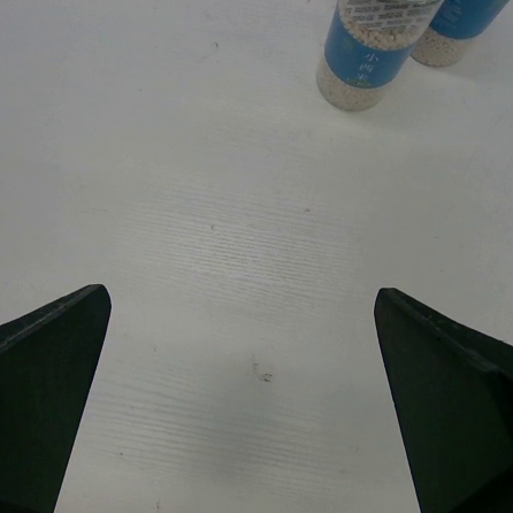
1. The small bottle at (390,0) right of the gripper?
Yes.
2. How much does the wrist need to advance for the fingertips to be even with the small bottle at (390,0), in m? Just the number.
0.163
